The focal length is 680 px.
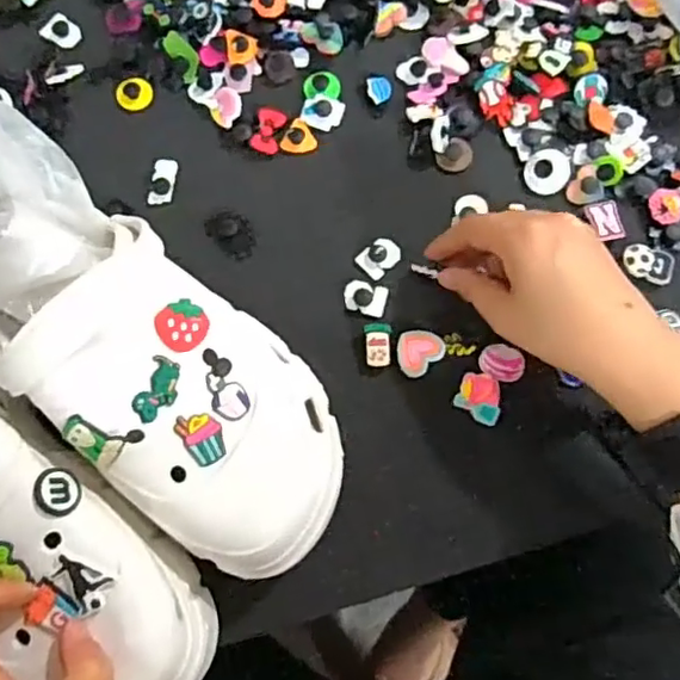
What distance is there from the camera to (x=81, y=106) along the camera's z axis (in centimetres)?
45.9

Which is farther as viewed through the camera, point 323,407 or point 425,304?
point 425,304

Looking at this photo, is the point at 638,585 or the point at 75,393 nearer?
the point at 75,393

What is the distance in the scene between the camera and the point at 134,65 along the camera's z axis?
0.470 meters

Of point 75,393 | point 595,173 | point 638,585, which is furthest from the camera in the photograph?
point 638,585

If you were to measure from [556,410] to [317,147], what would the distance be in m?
0.227

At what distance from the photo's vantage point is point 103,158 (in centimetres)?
44.5

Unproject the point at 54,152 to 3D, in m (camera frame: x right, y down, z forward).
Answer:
(-0.146, -0.096, 0.347)

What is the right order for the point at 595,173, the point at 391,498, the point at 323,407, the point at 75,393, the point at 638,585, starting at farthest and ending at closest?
the point at 638,585
the point at 595,173
the point at 391,498
the point at 323,407
the point at 75,393

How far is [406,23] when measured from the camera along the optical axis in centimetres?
47.0

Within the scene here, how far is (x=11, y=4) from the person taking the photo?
48.2 centimetres

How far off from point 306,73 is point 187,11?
90mm

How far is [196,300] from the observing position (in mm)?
347

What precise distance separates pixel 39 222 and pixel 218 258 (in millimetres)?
132

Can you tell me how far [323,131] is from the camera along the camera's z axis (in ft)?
1.489

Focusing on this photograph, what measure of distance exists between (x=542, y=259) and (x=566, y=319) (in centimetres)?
3.2

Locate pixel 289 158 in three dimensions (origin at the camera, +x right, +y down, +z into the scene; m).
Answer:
(-0.034, -0.120, 0.450)

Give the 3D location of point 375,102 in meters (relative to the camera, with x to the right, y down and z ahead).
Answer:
(0.024, -0.159, 0.453)

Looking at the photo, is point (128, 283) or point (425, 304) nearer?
point (128, 283)

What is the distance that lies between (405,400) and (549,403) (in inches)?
3.26

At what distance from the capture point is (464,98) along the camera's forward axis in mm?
453

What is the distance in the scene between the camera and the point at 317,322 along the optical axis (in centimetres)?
41.7

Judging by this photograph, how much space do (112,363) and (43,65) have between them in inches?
10.41
